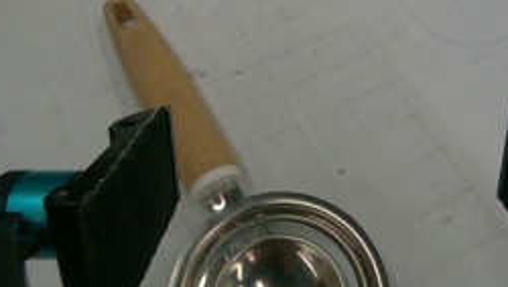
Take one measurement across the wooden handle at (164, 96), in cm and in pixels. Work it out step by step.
True size ≈ 2.2 cm
Edges: (145, 107), (191, 82)
Apparent size = √((191 - 145)² + (107 - 82)²) = 52 px
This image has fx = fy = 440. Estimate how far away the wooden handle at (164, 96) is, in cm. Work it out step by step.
Distance = focal length · true size / apparent size = 440 · 2.2 / 52 = 18.6 cm
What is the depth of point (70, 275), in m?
0.065
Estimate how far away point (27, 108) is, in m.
0.200
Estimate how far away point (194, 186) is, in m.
0.161
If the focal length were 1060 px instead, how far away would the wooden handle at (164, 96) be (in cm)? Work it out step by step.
Distance = focal length · true size / apparent size = 1060 · 2.2 / 52 = 44.8 cm
